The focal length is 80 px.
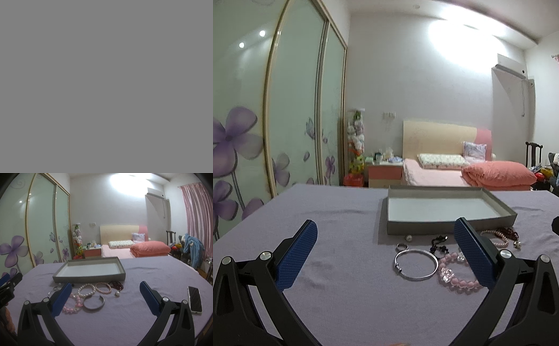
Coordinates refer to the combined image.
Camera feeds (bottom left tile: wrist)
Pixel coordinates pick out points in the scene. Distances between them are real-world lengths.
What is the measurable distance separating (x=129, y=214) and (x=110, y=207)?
59.3 cm

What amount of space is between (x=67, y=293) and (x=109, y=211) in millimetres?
2435

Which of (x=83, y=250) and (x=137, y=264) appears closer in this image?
(x=137, y=264)

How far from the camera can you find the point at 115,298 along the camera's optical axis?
0.777ft

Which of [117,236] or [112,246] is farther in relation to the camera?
[117,236]

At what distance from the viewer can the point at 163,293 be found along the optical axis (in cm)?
21.7

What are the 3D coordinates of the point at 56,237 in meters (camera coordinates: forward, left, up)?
(1.403, 1.019, 0.457)

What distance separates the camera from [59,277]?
1.001ft

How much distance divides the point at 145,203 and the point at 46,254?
2969 mm

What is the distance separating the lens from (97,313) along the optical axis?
0.606 feet

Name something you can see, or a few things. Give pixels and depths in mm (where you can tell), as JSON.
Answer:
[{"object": "empty grey tray", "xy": [90, 278], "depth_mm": 309}, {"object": "table", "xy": [146, 279]}]

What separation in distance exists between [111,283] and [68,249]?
2.015 meters

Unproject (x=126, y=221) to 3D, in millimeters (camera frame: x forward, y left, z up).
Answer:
(2170, -587, 1122)

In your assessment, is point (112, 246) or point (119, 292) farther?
point (112, 246)

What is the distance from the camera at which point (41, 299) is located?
211mm

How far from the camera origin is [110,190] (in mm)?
1791

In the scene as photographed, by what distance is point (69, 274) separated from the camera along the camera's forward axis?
386mm

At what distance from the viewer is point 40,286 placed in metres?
0.286
